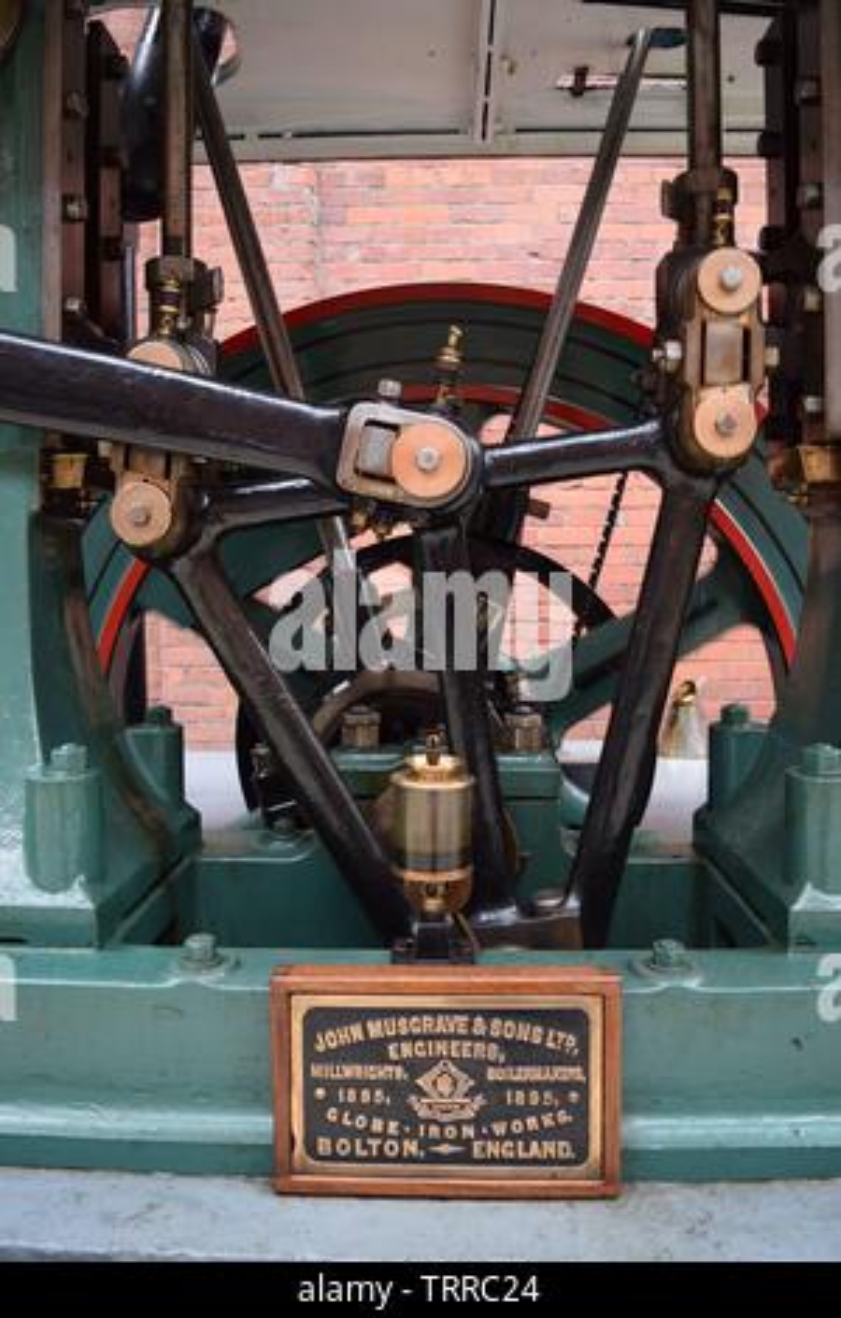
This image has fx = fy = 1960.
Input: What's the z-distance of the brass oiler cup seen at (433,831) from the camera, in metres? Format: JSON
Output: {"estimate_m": 2.70}
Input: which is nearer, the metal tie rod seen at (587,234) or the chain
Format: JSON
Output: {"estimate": "metal tie rod"}
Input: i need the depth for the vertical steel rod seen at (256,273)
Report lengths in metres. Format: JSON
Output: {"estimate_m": 3.60}
